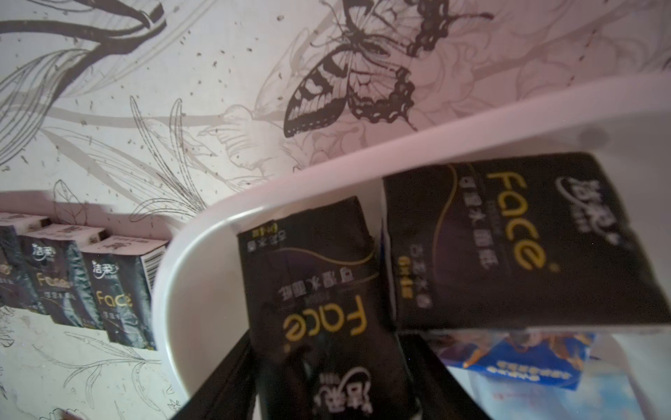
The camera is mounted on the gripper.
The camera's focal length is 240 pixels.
### camera distance: the spot at (457, 203) less than the spot at (287, 160)?
Yes.

### Of the spot at (168, 317) and the spot at (126, 279), which one is farther from the camera? Answer in a sentence.
Of the two, the spot at (126, 279) and the spot at (168, 317), the farther is the spot at (126, 279).

### What's the spatial distance between the spot at (457, 71) and the spot at (287, 160) in inches? Answer in a sentence.
The spot at (287, 160) lies at a distance from the spot at (457, 71) of about 3.2 inches.

